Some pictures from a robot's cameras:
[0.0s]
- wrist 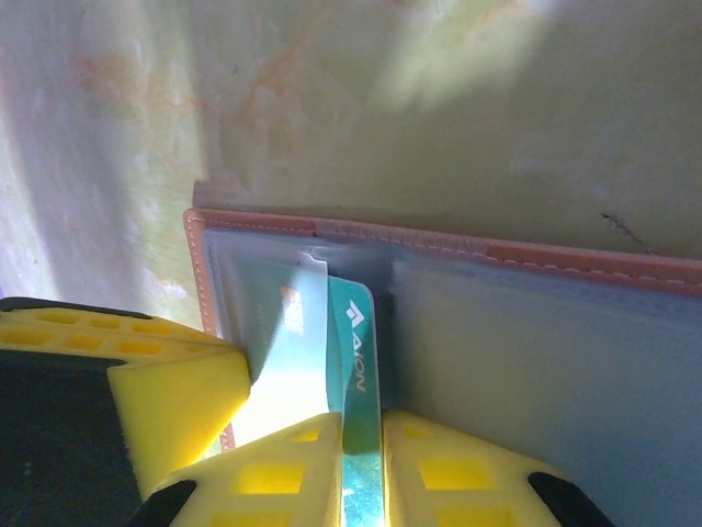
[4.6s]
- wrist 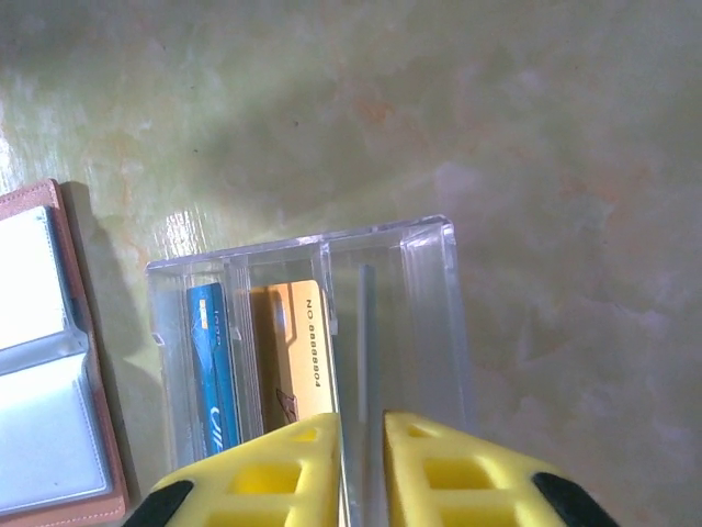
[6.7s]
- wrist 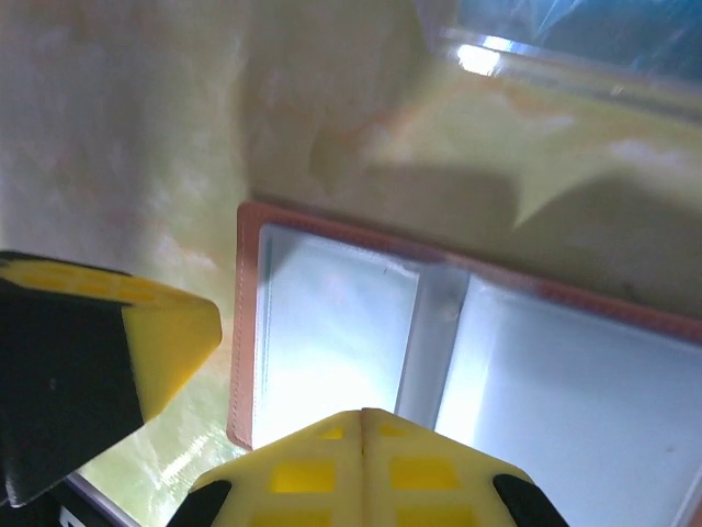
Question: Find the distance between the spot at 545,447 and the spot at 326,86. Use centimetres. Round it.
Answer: 12 centimeters

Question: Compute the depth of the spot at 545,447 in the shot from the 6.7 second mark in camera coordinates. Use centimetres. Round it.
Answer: Estimated at 11 centimeters.

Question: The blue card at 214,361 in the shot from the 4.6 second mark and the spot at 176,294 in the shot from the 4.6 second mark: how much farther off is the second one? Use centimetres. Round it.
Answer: Just about 4 centimeters.

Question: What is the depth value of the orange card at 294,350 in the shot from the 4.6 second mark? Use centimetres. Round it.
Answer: The depth is 13 centimeters.

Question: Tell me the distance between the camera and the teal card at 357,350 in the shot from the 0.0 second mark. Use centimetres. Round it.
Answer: 9 centimeters from the camera.

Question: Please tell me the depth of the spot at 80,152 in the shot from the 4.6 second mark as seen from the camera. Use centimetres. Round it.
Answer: 20 centimeters.

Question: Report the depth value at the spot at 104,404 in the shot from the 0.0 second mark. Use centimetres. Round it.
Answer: The depth is 9 centimeters.

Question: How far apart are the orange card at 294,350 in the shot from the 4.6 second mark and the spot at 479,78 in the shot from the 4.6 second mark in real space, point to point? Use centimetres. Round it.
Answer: They're about 12 centimeters apart.

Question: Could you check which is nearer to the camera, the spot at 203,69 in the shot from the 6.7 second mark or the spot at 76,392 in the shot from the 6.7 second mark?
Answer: The spot at 76,392 in the shot from the 6.7 second mark is closer.

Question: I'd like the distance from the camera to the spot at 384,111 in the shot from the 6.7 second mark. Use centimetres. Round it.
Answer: 12 centimeters.

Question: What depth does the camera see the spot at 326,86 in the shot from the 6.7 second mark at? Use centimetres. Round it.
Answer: Looks like 13 centimeters.

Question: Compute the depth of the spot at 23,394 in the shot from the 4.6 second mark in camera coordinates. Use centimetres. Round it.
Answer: It's 19 centimeters away.

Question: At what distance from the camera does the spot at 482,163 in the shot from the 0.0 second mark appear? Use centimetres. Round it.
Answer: It's 7 centimeters away.

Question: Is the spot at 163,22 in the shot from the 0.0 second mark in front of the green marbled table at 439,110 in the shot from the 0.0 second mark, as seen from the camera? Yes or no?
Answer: No.

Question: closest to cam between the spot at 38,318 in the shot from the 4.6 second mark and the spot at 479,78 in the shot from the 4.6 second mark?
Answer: The spot at 479,78 in the shot from the 4.6 second mark, it seems.

